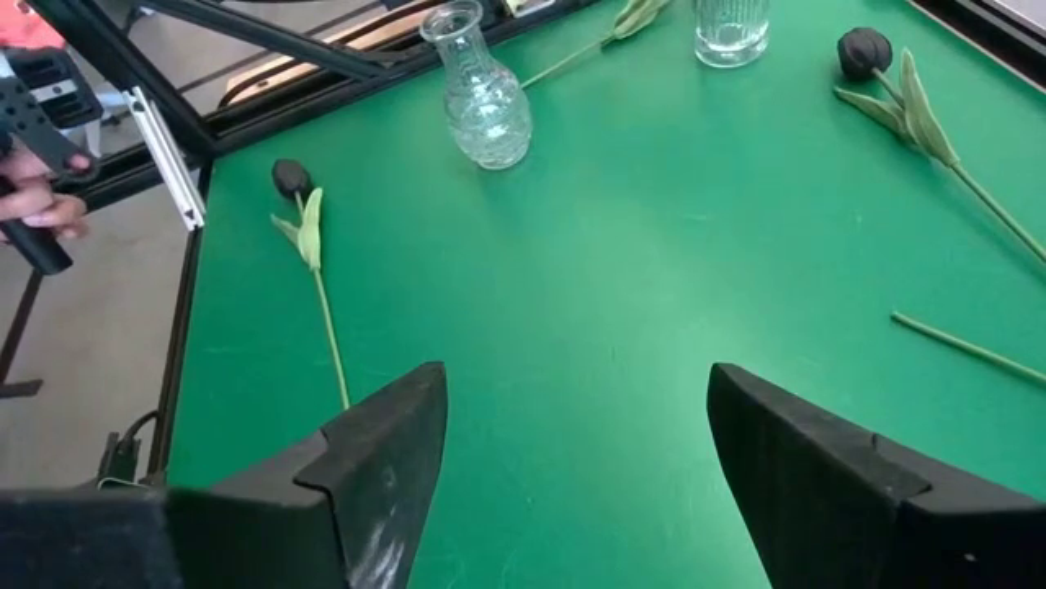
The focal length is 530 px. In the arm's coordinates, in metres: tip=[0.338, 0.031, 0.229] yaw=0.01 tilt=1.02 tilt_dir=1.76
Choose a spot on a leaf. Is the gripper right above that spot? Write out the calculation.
Leaf: pixel (920, 121)
Spot straight below the gripper: (669, 569)
Offset right in the picture ~ 0.222 m
Offset up in the picture ~ 0.275 m
Picture right, in the arm's axes = (cos(yaw), sin(yaw)) = (cos(0.01), sin(0.01)) = (1.000, 0.010)
Picture up, in the arm's axes = (-sin(yaw), cos(yaw)) = (-0.010, 1.000)
Move = offset right * picture right + offset up * picture up = 0.222 * (1.000, 0.010) + 0.275 * (-0.010, 1.000) = (0.219, 0.277) m
New position = tip + move = (0.338, 0.031) + (0.219, 0.277) = (0.557, 0.308) m
Length of the move = sqrt(0.219**2 + 0.277**2) = 0.353 m
Lined up (within 0.02 m)? 0.353 >= 0.02, so no
